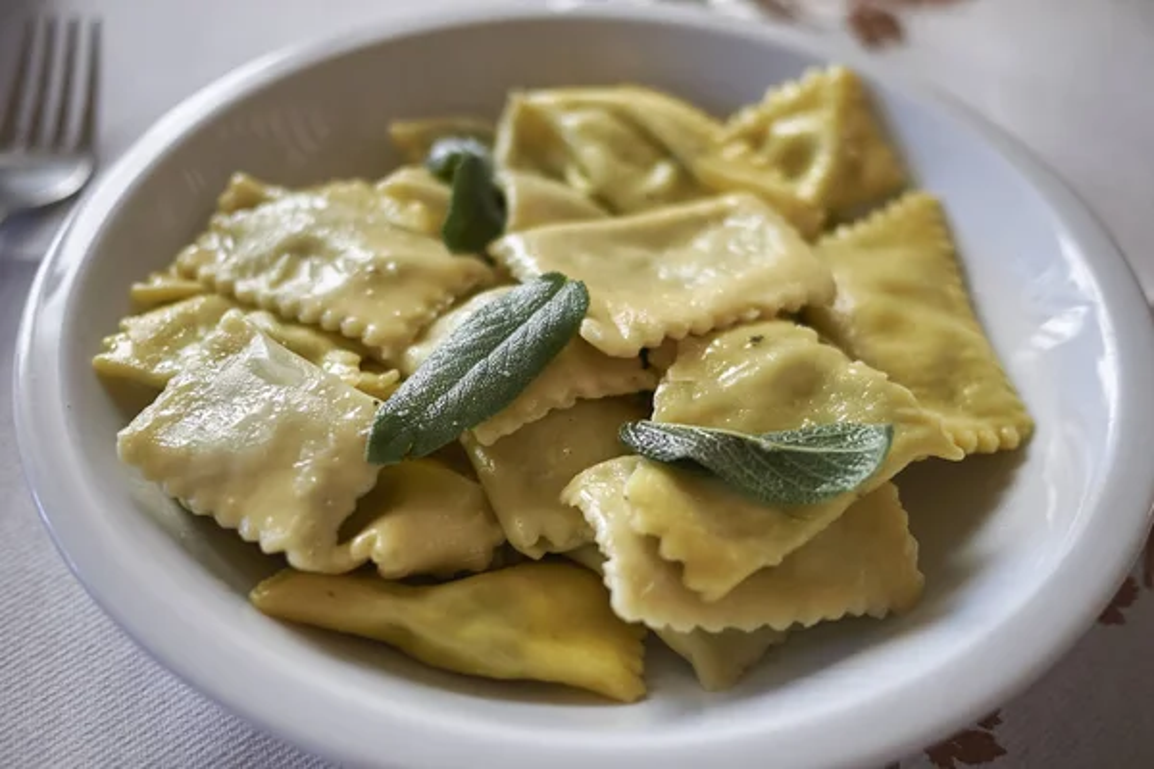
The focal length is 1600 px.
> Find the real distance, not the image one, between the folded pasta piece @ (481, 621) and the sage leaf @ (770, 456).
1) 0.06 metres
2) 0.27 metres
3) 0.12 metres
1
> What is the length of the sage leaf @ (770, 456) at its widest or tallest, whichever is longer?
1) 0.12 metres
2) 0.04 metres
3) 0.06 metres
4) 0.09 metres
2
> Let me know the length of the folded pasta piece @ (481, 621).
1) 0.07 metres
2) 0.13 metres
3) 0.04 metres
1
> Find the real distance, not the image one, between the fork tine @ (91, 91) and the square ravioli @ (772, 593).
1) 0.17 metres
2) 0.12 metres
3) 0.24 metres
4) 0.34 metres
3
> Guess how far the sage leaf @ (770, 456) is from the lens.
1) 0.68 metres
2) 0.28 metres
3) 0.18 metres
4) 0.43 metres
2
